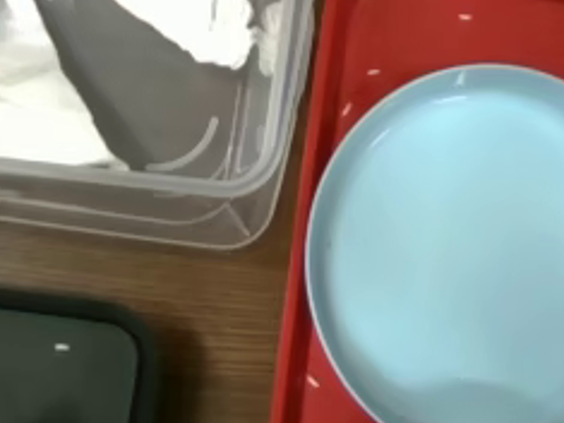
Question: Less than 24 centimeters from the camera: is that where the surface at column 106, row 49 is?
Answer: No.

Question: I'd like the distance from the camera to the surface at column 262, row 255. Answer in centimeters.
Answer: Approximately 35.8 centimeters.

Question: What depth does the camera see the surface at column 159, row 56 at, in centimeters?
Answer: Approximately 35.6 centimeters.

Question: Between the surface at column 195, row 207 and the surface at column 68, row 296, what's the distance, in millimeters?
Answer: Approximately 64 millimeters.

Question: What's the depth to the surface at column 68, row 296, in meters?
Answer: Approximately 0.342 meters.

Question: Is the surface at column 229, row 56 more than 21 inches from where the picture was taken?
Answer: No.

